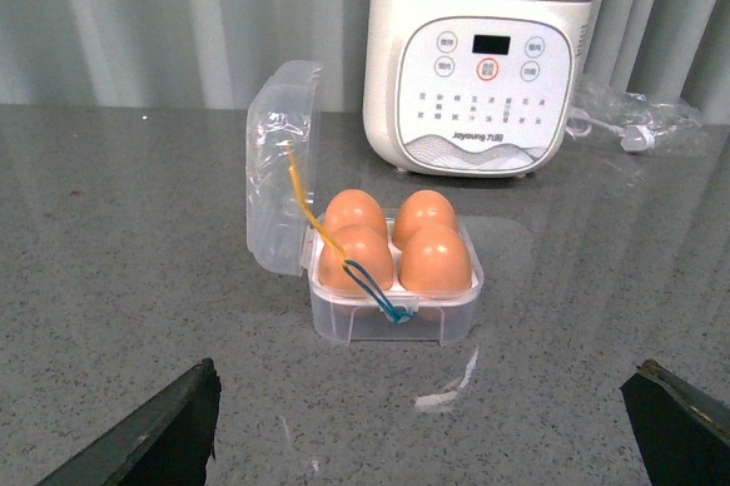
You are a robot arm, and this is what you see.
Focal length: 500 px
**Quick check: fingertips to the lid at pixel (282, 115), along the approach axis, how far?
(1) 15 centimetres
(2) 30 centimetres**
(1) 15 centimetres

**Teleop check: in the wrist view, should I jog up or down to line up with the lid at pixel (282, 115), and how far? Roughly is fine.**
2 centimetres up

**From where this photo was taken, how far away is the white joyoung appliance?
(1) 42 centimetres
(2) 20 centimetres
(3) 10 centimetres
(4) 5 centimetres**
(1) 42 centimetres

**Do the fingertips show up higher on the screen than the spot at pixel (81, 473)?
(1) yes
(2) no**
(1) yes

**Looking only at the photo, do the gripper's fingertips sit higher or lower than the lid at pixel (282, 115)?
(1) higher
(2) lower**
(2) lower

